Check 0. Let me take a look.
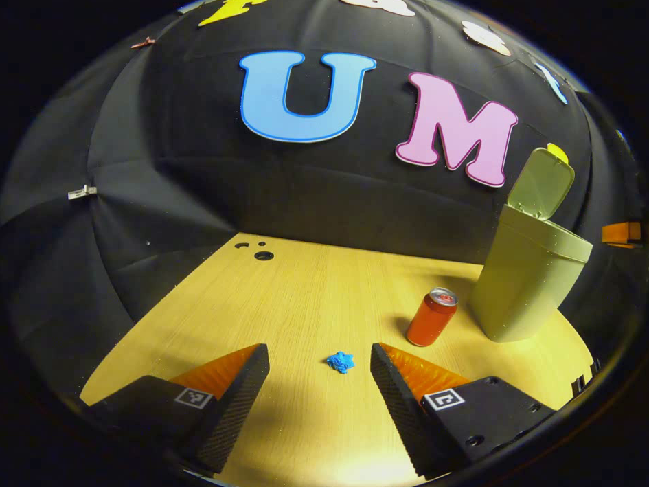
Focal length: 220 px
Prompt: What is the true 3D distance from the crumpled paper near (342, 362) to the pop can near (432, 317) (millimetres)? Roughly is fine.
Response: ~163 millimetres

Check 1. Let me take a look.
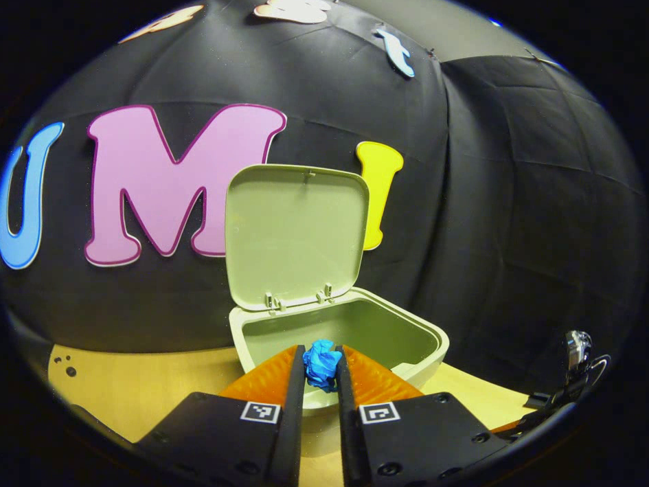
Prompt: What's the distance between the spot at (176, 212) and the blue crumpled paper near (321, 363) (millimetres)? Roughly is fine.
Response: ~333 millimetres

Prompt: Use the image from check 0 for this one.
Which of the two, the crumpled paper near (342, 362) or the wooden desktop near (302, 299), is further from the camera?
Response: the wooden desktop

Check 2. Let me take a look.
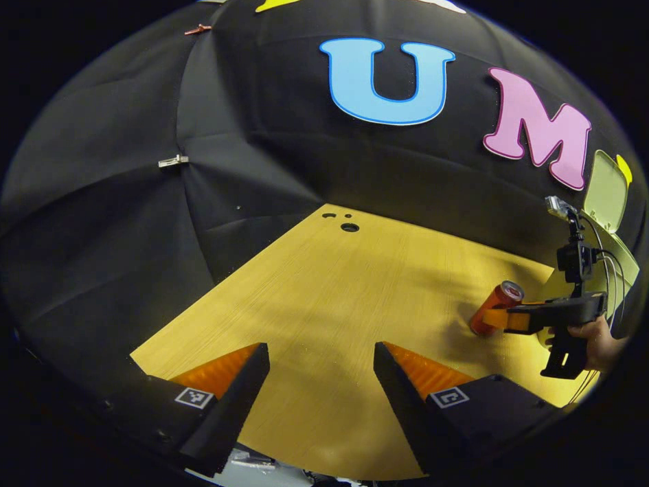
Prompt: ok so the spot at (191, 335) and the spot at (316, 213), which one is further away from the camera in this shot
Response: the spot at (316, 213)

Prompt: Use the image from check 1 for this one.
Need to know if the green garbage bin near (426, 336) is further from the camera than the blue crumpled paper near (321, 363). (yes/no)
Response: yes

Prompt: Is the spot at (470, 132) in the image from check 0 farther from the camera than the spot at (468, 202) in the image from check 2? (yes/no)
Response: no

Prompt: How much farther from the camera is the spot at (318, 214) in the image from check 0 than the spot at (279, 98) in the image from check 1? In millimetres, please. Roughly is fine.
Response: 296 millimetres

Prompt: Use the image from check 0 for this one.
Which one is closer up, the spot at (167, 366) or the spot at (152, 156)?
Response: the spot at (167, 366)

